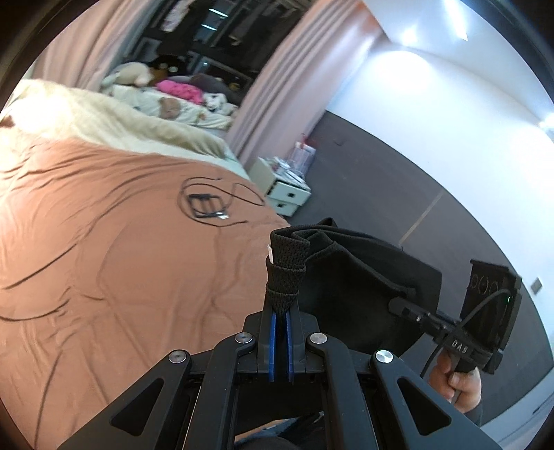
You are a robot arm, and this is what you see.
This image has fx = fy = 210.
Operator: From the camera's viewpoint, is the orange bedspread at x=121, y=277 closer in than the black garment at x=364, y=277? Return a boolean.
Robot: False
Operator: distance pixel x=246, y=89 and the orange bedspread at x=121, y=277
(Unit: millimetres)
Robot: Approximately 2065 millimetres.
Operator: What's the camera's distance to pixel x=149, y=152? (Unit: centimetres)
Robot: That's 75.8 centimetres.
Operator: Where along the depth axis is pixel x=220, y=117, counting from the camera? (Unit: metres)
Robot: Roughly 1.417 metres.
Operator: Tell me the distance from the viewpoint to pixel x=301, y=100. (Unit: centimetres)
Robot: It's about 145.7 centimetres away.
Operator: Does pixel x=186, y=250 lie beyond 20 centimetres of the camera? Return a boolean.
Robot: True
